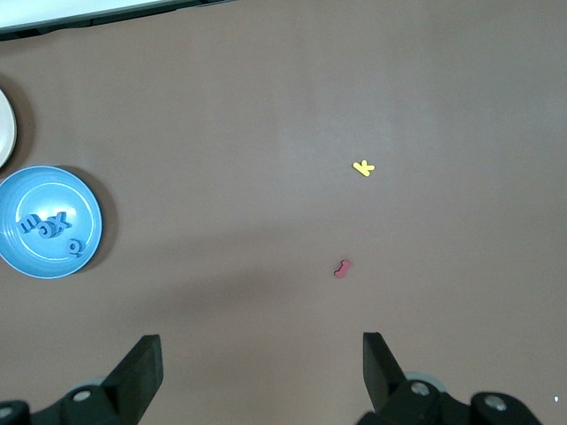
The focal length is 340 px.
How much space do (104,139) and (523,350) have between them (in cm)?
85.1

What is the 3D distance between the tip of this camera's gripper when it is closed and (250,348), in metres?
0.51

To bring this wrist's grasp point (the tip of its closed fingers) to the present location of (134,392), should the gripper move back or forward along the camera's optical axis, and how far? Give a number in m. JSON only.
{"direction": "back", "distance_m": 0.042}

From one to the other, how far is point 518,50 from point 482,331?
0.50 meters

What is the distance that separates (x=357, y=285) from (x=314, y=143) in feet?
0.87

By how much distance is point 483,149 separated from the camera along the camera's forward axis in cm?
59.8

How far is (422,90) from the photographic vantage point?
0.59 meters

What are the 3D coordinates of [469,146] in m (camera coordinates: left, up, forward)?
(-0.324, 0.118, 0.598)

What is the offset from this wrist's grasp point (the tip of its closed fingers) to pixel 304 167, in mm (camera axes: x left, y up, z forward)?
(-44, 141, 440)

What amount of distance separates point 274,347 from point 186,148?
394 millimetres

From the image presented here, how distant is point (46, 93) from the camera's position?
0.60 m

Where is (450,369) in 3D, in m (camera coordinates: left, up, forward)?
(-0.307, -0.290, 0.631)

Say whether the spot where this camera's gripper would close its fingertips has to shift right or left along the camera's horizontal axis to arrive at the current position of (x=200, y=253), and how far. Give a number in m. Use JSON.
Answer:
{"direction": "left", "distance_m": 0.142}

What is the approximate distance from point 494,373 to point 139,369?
28.07 inches

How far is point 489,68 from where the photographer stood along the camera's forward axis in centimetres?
58.7

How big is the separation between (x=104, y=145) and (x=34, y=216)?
0.18 metres

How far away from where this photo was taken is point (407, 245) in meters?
0.61

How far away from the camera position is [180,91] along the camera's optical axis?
59.4cm

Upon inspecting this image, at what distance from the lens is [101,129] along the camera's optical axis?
60.1cm

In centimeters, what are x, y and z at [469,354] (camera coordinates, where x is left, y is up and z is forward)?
(-34.2, -26.1, 62.8)

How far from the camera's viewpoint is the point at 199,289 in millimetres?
623

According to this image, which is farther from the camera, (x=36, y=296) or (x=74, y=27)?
(x=36, y=296)

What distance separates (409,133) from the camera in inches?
23.50
